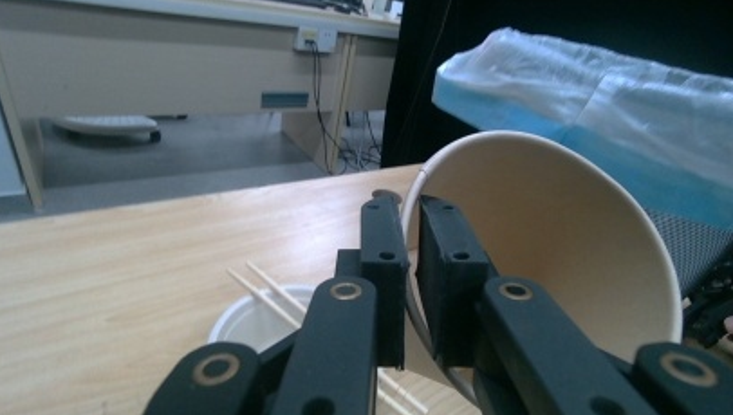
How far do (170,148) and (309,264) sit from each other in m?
1.72

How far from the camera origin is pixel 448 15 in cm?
145.9

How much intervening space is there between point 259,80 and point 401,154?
680mm

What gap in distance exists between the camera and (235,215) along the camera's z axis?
510mm

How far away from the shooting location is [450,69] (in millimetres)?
345

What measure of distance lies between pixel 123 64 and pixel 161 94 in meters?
0.15

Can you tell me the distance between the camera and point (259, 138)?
7.221 ft

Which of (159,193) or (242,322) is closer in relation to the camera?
(242,322)

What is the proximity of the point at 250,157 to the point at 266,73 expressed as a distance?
1.802ft

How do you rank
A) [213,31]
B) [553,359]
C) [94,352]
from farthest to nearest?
[213,31], [94,352], [553,359]

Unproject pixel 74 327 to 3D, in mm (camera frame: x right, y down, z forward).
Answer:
(-246, 101, 328)

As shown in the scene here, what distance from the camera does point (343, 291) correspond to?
0.07 m

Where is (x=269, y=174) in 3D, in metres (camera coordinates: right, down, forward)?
(-0.460, -0.159, 1.867)

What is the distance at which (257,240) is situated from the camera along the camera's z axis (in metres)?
0.47

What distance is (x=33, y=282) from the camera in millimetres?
360

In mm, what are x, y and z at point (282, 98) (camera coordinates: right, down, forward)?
(-353, -458, 1643)

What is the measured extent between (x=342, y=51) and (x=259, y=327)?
5.039 feet

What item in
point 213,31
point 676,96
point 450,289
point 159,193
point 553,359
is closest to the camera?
point 553,359

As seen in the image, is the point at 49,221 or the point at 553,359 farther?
the point at 49,221

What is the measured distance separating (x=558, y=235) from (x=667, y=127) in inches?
3.71

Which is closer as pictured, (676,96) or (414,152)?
(676,96)

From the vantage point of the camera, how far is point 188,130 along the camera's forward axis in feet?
6.93

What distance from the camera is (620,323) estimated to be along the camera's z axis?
0.449 feet
